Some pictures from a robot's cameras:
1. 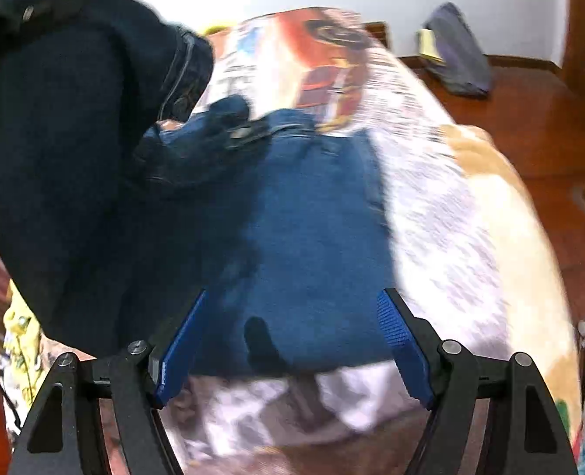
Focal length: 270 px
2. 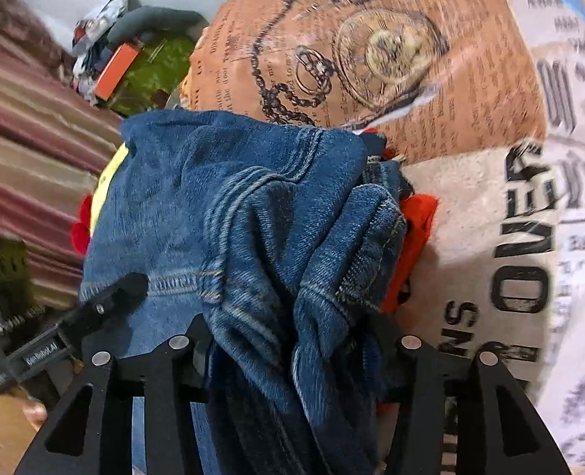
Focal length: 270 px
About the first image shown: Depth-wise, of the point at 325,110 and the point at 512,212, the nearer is the point at 512,212.
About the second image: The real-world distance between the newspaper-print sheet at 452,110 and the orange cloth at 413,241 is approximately 10.0 cm.
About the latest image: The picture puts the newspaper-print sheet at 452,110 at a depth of 14.2 cm.
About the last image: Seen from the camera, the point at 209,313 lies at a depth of 7.6 cm.
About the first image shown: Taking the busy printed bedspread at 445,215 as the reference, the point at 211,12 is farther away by 74.6 cm.
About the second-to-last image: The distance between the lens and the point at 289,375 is 16.2 cm.
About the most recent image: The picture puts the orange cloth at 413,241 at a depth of 12.6 cm.
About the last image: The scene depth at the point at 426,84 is 15.9 cm.
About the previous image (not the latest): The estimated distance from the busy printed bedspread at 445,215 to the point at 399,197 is 4.2 cm.
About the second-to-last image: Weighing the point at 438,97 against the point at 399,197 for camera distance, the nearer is the point at 399,197.
